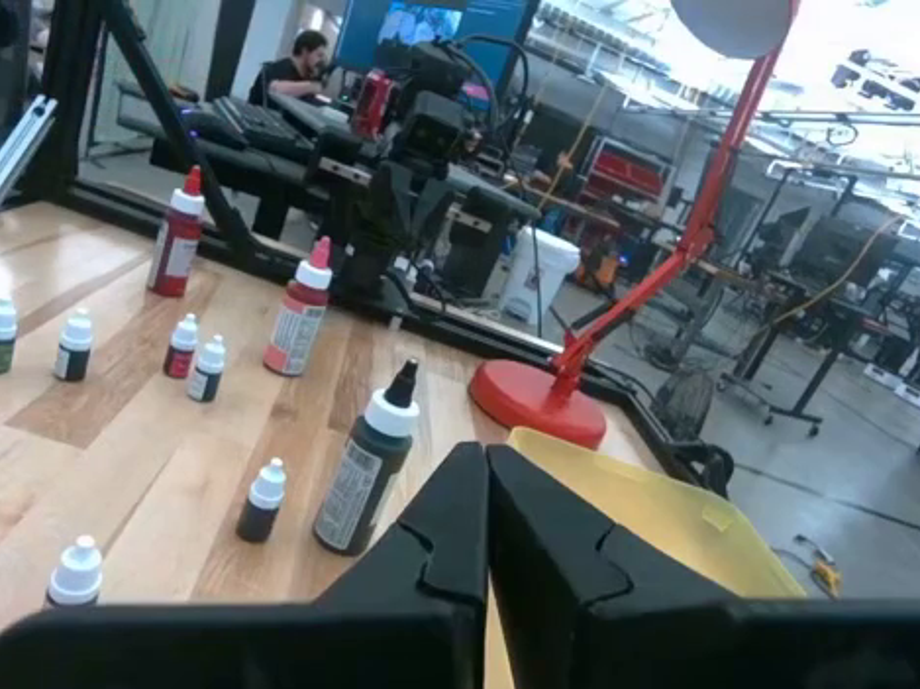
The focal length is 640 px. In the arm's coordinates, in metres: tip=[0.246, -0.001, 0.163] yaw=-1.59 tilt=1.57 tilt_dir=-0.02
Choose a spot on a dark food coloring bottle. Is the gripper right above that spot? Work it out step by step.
Dark food coloring bottle: at (377, 444)
Spot straight below the gripper: below the image
Gap right in the image ≈ 0.013 m
Gap up in the image ≈ 0.202 m
Image right, in the arm's axes = (cos(yaw), sin(yaw)) = (cos(-1.59), sin(-1.59)) = (-0.019, -1.000)
Image up, in the arm's axes = (-sin(yaw), cos(yaw)) = (1.000, -0.019)
Move = gap right * image right + gap up * image up = 0.013 * (-0.019, -1.000) + 0.202 * (1.000, -0.019) = (0.202, -0.017) m
New position = tip + move = (0.246, -0.001) + (0.202, -0.017) = (0.448, -0.018) m
Distance to move = sqrt(0.202^2 + (-0.017)^2) = 0.203 m
Lined up (within 0.02 m)? 0.203 >= 0.02, so no
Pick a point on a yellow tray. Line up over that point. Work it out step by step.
Yellow tray: at (675, 513)
Spot straight below the gripper: below the image
Gap right in the image ≈ 0.254 m
Gap up in the image ≈ 0.304 m
Image right, in the arm's axes = (cos(yaw), sin(yaw)) = (cos(-1.59), sin(-1.59)) = (-0.019, -1.000)
Image up, in the arm's axes = (-sin(yaw), cos(yaw)) = (1.000, -0.019)
Move = gap right * image right + gap up * image up = 0.254 * (-0.019, -1.000) + 0.304 * (1.000, -0.019) = (0.299, -0.260) m
New position = tip + move = (0.246, -0.001) + (0.299, -0.260) = (0.545, -0.261) m
Distance to move = sqrt(0.299^2 + (-0.260)^2) = 0.396 m
Lined up to begin with (within 0.02 m)? 0.396 >= 0.02, so no
